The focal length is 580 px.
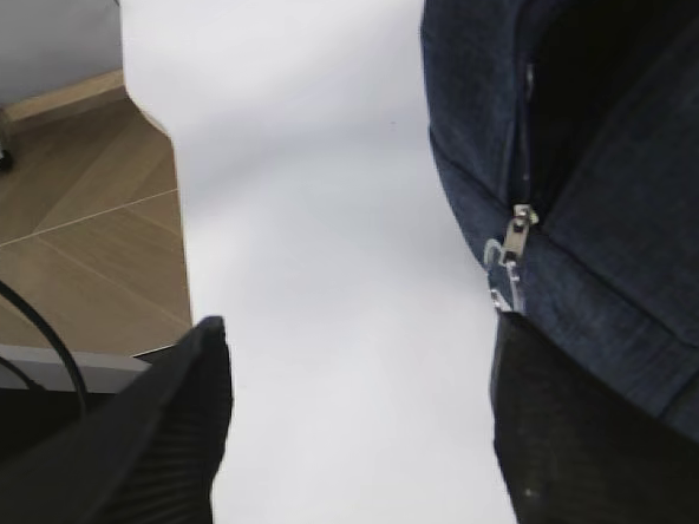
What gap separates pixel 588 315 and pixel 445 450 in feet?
0.281

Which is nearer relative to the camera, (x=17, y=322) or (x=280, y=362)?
(x=280, y=362)

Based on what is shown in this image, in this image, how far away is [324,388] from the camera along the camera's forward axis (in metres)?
0.243

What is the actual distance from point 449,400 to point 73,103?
1.523 meters

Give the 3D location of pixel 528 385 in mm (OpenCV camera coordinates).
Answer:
(29, 20, 96)

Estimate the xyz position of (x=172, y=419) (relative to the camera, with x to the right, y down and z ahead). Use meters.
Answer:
(-0.026, 0.023, 0.088)

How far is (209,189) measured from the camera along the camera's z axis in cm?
30.5

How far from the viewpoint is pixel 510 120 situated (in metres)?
0.126

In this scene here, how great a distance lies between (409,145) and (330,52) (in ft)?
0.283

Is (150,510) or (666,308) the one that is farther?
(666,308)

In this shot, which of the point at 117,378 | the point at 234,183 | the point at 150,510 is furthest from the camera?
the point at 117,378

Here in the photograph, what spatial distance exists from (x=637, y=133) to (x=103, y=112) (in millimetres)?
1554

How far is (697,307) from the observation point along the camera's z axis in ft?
0.409

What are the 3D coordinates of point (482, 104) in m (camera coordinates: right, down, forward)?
(0.031, -0.037, 0.133)

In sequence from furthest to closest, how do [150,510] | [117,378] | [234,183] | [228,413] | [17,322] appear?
[17,322]
[117,378]
[234,183]
[228,413]
[150,510]

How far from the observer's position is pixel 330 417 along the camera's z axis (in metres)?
0.238

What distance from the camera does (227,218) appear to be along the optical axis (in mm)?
294

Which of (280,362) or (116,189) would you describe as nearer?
(280,362)

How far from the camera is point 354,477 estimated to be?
22.5 centimetres

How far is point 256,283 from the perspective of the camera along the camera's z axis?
27.3cm

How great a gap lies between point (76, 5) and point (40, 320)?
46.73 inches

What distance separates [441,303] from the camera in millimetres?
249

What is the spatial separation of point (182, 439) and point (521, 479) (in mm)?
57
